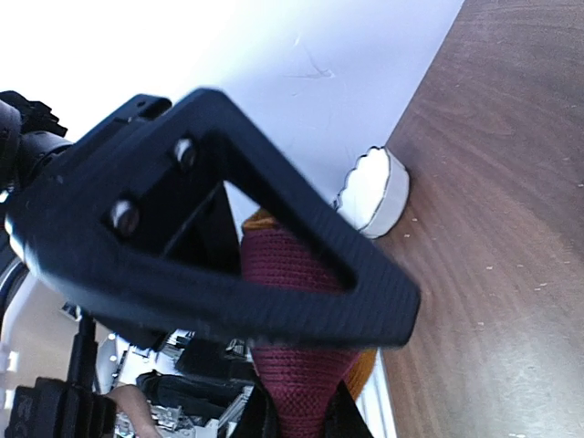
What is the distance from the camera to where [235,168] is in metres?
0.075

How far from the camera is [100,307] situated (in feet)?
0.166

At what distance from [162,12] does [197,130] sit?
53.3 cm

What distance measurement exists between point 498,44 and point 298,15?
1.057 feet

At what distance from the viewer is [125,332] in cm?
8.4

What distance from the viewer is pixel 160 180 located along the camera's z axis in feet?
0.201

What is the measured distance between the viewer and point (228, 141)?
2.82 inches

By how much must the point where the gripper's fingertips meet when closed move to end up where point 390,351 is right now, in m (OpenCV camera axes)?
(0.104, 0.098, 0.225)

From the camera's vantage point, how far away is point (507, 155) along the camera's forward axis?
245 millimetres

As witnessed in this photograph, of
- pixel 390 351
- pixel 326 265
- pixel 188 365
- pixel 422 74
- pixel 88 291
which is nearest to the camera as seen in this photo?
pixel 88 291

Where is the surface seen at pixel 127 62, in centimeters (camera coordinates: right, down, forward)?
(-31.8, -29.0, 47.1)

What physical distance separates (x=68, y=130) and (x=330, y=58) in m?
0.571

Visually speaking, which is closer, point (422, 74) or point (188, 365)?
point (188, 365)

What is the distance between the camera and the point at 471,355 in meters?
0.213

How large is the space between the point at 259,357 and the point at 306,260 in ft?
0.090

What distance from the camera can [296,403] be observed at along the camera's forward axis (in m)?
0.065

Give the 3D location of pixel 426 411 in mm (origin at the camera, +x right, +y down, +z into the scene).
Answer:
(120, 179, 230)

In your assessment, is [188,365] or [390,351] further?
[390,351]

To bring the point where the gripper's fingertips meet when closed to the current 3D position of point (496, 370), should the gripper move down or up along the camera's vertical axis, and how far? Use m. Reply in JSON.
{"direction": "down", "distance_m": 0.064}

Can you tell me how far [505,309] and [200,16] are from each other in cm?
58.4

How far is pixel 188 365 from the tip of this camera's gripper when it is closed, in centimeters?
5.2

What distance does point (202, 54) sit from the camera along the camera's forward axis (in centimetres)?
47.8

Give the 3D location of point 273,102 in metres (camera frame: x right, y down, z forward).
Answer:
(-0.042, -0.208, 0.537)

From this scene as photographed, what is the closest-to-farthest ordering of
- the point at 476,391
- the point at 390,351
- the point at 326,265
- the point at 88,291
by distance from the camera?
the point at 88,291, the point at 326,265, the point at 476,391, the point at 390,351

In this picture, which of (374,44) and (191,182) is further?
(374,44)

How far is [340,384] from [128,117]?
0.319ft

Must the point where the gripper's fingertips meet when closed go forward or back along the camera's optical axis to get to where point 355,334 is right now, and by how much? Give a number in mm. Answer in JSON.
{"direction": "back", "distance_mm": 40}
